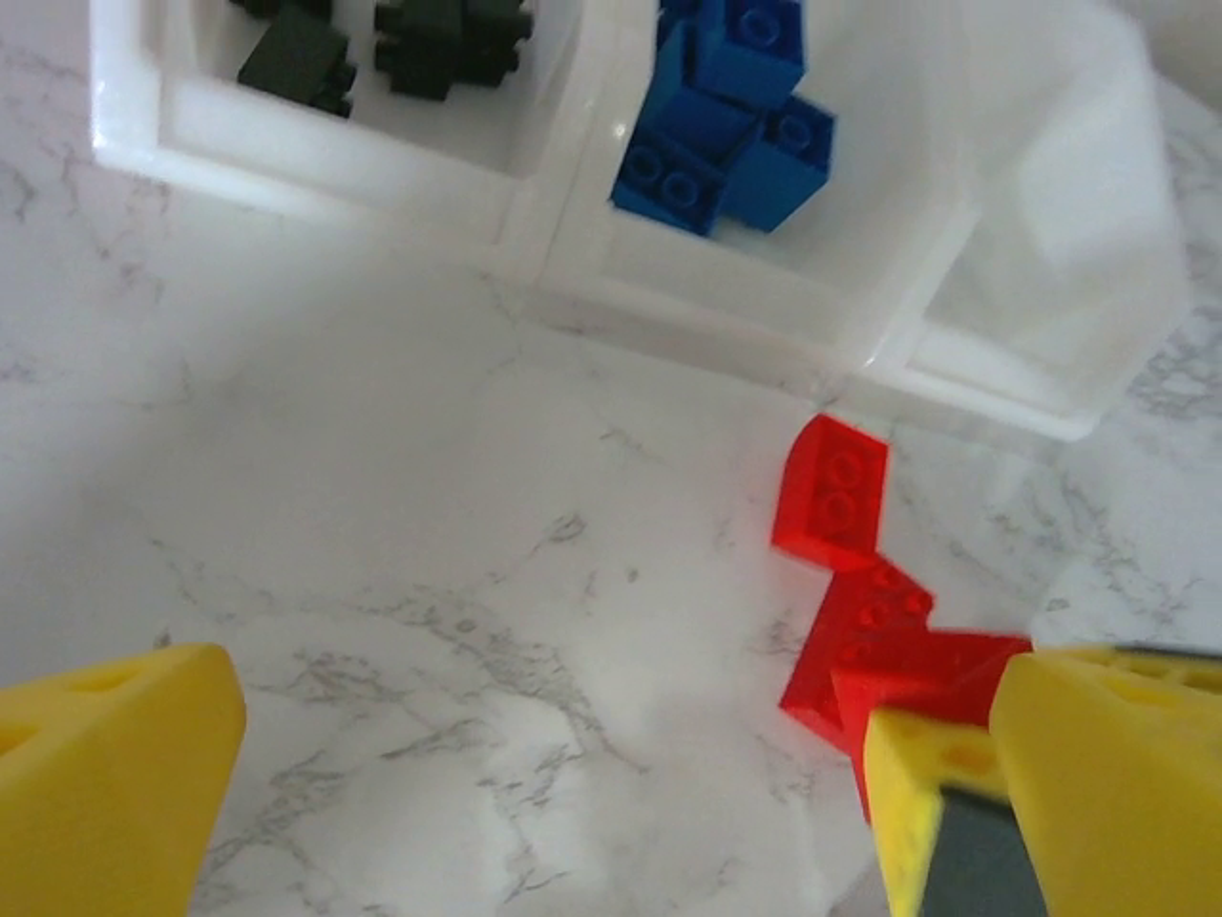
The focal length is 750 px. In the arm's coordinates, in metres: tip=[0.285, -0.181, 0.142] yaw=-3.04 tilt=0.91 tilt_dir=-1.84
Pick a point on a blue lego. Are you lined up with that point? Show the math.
Blue lego: pixel (749, 39)
Where the gripper would land if lowered straight down: (417, 688)
Error right in the picture ≈ 0.075 m
Error up in the picture ≈ 0.204 m
Picture right, in the arm's axes = (cos(yaw), sin(yaw)) = (cos(-3.04), sin(-3.04)) = (-0.995, -0.101)
Picture up, in the arm's axes = (-sin(yaw), cos(yaw)) = (0.101, -0.995)
Move = error right × picture right + error up × picture up = 0.075 × (-0.995, -0.101) + 0.204 × (0.101, -0.995) = (-0.054, -0.211) m
Goal = tip + move = (0.285, -0.181) + (-0.054, -0.211) = (0.231, -0.392) m
Length of the move = √((-0.054)² + (-0.211)²) = 0.218 m
Lined up (within 0.02 m)? 0.218 ≥ 0.02, so no
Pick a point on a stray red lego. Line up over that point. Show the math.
Stray red lego: pixel (829, 507)
Where the gripper would land if lowered straight down: (417, 688)
Error right in the picture ≈ 0.131 m
Error up in the picture ≈ 0.063 m
Picture right, in the arm's axes = (cos(yaw), sin(yaw)) = (cos(-3.04), sin(-3.04)) = (-0.995, -0.101)
Picture up, in the arm's axes = (-sin(yaw), cos(yaw)) = (0.101, -0.995)
Move = error right × picture right + error up × picture up = 0.131 × (-0.995, -0.101) + 0.063 × (0.101, -0.995) = (-0.124, -0.076) m
Goal = tip + move = (0.285, -0.181) + (-0.124, -0.076) = (0.161, -0.257) m
Length of the move = √((-0.124)² + (-0.076)²) = 0.145 m
Lined up to begin with (within 0.02 m)? 0.145 ≥ 0.02, so no
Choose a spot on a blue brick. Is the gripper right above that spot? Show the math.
Blue brick: pixel (778, 170)
Where the gripper would land if lowered straight down: (417, 688)
Error right in the picture ≈ 0.105 m
Error up in the picture ≈ 0.181 m
Picture right, in the arm's axes = (cos(yaw), sin(yaw)) = (cos(-3.04), sin(-3.04)) = (-0.995, -0.101)
Picture up, in the arm's axes = (-sin(yaw), cos(yaw)) = (0.101, -0.995)
Move = error right × picture right + error up × picture up = 0.105 × (-0.995, -0.101) + 0.181 × (0.101, -0.995) = (-0.086, -0.191) m
Goal = tip + move = (0.285, -0.181) + (-0.086, -0.191) = (0.199, -0.372) m
Length of the move = √((-0.086)² + (-0.191)²) = 0.209 m
Lined up (within 0.02 m)? 0.209 ≥ 0.02, so no
